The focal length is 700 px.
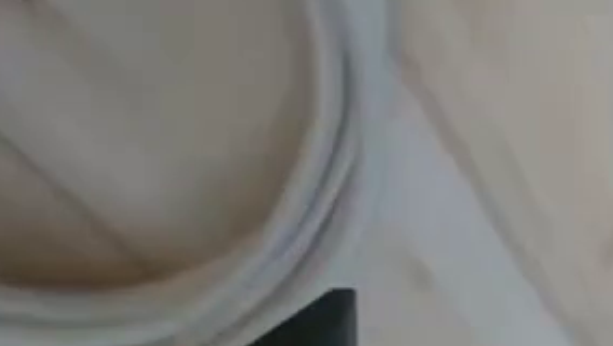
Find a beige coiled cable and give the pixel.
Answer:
[178,241]

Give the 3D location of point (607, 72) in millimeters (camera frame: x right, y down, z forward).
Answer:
(80, -27, 177)

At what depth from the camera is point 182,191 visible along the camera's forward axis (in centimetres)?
17.4

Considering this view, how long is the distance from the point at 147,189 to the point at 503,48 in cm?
9.2

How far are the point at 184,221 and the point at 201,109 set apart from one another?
0.029 meters

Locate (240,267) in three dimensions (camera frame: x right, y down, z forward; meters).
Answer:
(-0.016, 0.024, 0.183)

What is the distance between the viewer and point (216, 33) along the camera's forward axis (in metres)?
0.161

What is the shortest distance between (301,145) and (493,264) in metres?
0.067

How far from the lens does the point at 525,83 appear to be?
0.175 m

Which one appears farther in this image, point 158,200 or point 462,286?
point 462,286

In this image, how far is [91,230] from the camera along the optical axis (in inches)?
6.89

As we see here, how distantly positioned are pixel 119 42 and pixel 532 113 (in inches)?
3.96

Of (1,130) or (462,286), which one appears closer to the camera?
(1,130)

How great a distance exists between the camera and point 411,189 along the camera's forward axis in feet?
0.600

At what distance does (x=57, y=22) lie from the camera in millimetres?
156

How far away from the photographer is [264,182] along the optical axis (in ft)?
0.579

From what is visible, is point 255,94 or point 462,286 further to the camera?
point 462,286

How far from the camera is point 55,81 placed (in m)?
0.160
